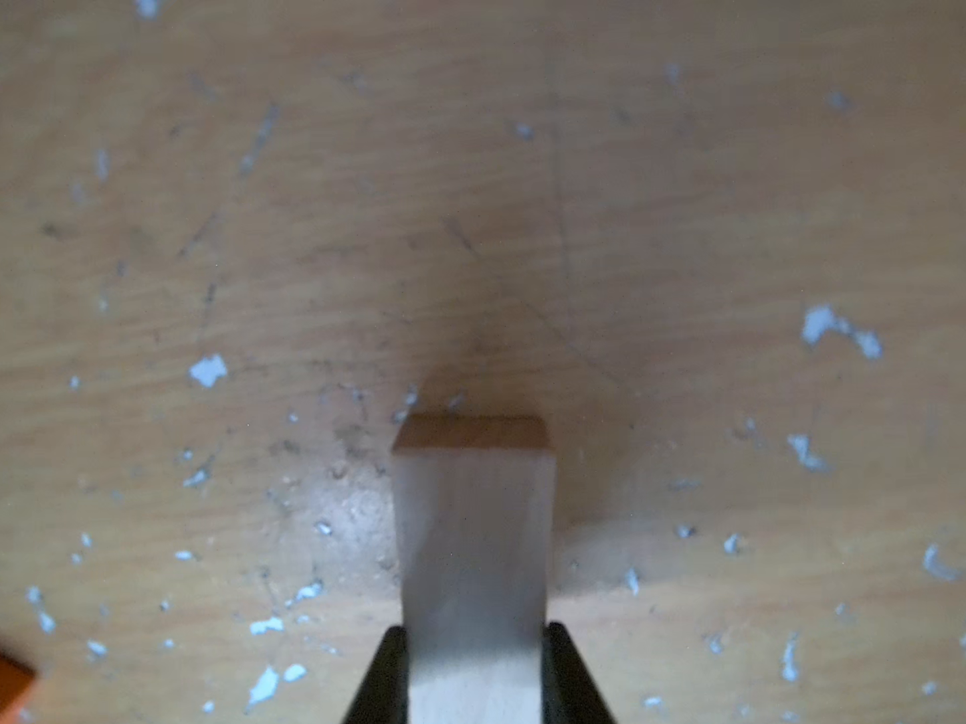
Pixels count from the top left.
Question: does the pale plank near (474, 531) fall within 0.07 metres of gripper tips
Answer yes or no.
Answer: yes

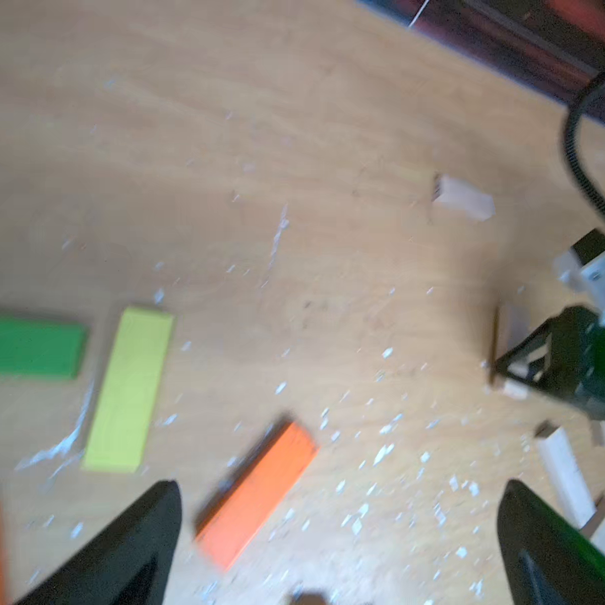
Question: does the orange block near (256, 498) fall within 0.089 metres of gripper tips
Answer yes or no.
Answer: no

